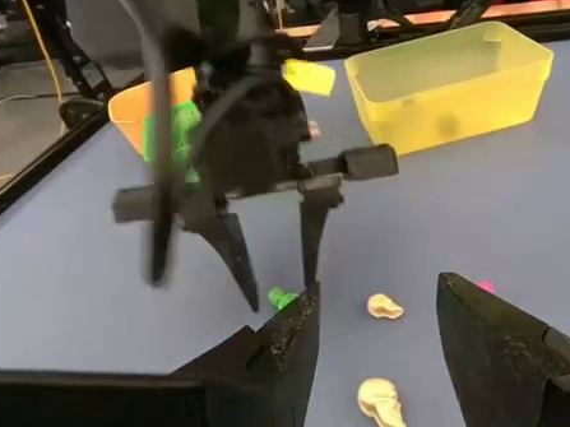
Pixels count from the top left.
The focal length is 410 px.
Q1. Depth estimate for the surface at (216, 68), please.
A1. Roughly 24.2cm.

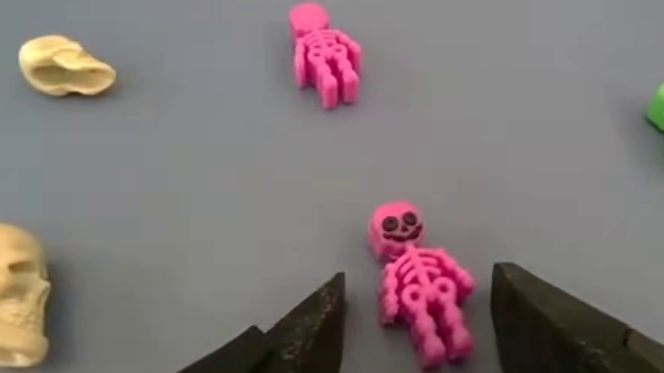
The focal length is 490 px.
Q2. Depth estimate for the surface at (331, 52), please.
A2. Roughly 13.8cm.

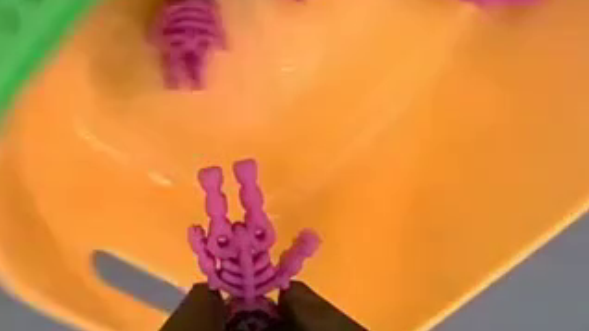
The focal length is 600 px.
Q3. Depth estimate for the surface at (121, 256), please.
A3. Roughly 14.2cm.

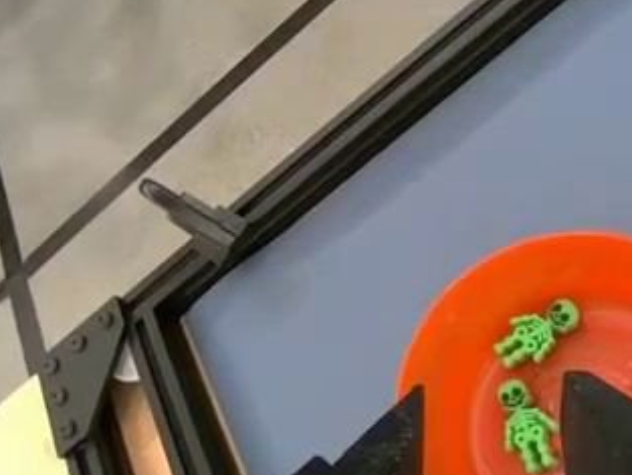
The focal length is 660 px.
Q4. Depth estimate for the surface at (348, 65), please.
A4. Roughly 153.1cm.

